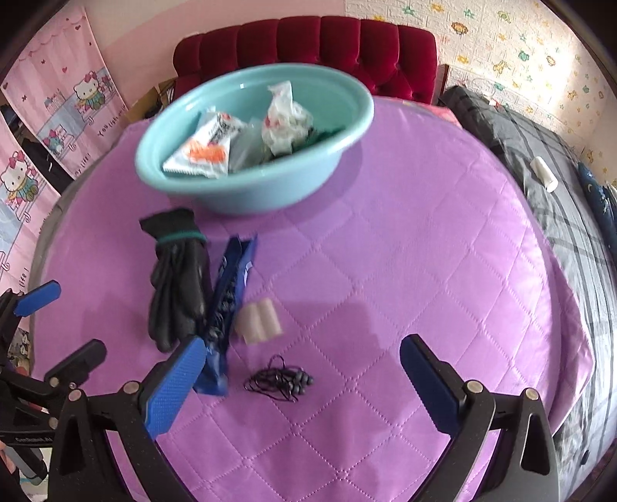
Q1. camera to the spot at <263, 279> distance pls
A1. 0.23 m

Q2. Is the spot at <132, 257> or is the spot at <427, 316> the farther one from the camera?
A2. the spot at <132, 257>

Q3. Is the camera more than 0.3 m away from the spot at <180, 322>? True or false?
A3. false

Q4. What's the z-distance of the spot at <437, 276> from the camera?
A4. 0.21 m

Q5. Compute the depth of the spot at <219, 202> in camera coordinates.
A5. 0.21 m

